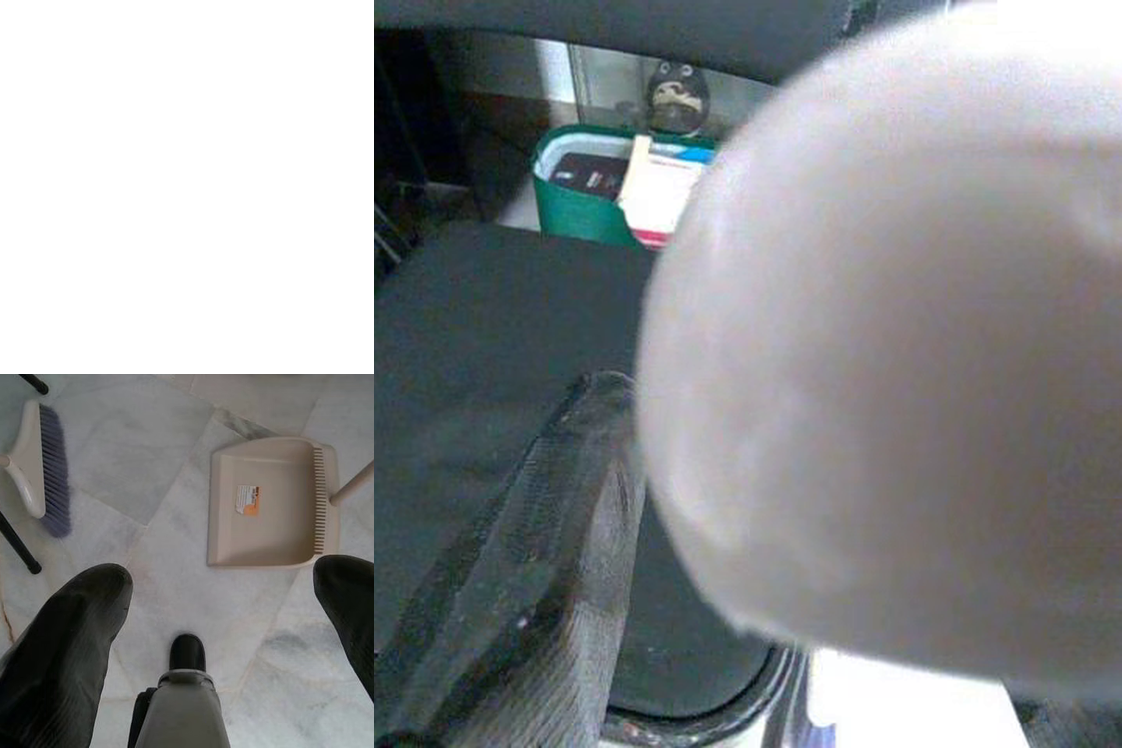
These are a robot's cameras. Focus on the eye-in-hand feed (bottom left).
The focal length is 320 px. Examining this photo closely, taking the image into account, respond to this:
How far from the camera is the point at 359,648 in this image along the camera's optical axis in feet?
0.260

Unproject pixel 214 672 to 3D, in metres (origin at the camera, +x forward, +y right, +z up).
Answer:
(0.638, 0.056, -0.225)

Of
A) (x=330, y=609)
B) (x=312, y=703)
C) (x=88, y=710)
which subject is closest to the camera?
(x=88, y=710)

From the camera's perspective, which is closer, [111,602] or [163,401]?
[111,602]

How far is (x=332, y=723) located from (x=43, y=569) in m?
0.670

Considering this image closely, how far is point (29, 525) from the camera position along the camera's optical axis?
0.690 m

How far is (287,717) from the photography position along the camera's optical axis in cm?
62.5

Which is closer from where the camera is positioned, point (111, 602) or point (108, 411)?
point (111, 602)

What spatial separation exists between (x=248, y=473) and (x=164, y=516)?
200 millimetres

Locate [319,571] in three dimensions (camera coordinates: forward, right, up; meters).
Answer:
(0.098, 0.041, -0.003)

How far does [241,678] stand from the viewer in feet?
2.085

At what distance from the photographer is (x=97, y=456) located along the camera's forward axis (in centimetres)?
70.3

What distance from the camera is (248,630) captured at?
25.38 inches

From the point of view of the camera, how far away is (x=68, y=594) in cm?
7.5

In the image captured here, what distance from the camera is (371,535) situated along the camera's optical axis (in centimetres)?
65.6

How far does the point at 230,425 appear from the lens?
69.3 centimetres

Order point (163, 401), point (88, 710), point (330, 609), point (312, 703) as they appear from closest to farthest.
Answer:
point (88, 710)
point (330, 609)
point (312, 703)
point (163, 401)

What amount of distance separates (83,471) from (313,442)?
48.3cm

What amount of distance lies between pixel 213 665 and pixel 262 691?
4.36 inches

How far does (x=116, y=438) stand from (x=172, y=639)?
1.515ft

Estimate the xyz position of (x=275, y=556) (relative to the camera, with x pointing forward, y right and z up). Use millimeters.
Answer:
(643, 180, 8)

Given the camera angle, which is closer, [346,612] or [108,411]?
[346,612]

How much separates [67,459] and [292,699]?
699 mm
